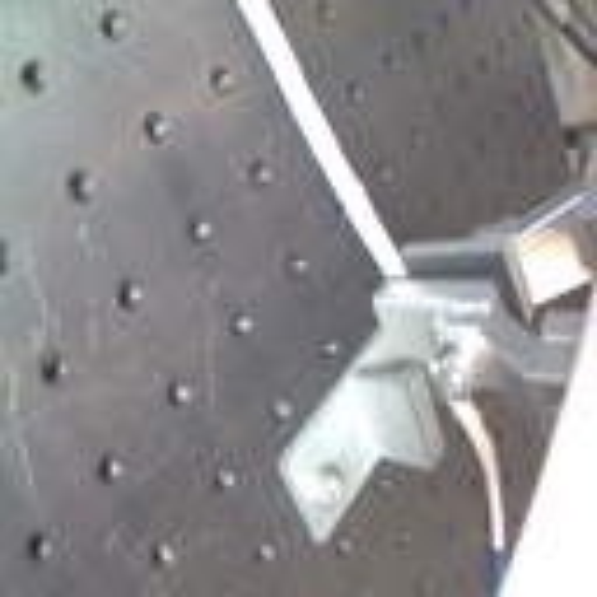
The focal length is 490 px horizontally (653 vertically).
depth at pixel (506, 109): 9.7 inches
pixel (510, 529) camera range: 9.8 inches
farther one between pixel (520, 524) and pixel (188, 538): pixel (520, 524)
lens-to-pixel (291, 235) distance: 6.2 inches
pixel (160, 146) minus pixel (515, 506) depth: -4.8 inches
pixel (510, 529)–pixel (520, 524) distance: 0.5 inches
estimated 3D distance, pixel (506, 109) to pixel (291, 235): 6.4 inches
